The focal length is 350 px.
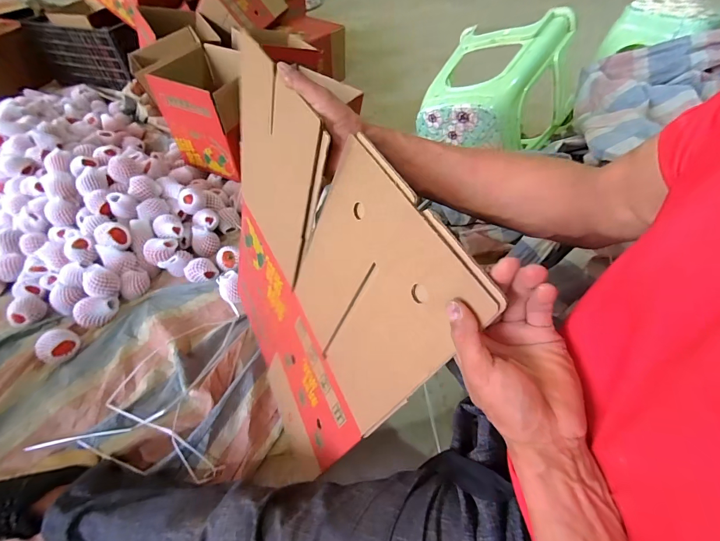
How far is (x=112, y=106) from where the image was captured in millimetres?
1570

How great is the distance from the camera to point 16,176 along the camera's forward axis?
3.631ft

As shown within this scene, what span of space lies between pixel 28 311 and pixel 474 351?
1117 millimetres

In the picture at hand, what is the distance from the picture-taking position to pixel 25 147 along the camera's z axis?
1198mm

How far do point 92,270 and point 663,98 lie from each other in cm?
159.9

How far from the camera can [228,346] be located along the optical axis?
0.822 meters

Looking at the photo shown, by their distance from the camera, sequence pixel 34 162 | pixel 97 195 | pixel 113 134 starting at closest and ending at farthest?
pixel 97 195, pixel 34 162, pixel 113 134

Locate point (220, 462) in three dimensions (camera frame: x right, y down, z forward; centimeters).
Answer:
(-26.6, 36.4, 66.6)

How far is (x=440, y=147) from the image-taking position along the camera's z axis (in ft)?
1.279

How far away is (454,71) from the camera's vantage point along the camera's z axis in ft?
3.958

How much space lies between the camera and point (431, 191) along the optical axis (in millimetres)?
398

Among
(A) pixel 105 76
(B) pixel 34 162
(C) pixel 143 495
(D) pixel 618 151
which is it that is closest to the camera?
(C) pixel 143 495

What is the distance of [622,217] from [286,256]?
42.6cm

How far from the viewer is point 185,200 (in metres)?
1.020

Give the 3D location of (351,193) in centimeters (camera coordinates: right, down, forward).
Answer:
(-0.9, -8.6, 39.2)

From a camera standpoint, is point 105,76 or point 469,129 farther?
point 105,76

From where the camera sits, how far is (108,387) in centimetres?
77.6

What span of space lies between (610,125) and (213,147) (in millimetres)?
1161

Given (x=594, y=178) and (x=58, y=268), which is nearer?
(x=594, y=178)

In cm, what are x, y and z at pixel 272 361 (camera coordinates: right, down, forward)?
(-20.6, 21.2, 82.0)

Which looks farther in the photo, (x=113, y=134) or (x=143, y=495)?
(x=113, y=134)

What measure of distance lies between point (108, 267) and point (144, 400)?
382mm

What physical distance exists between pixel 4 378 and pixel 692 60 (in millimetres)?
2068
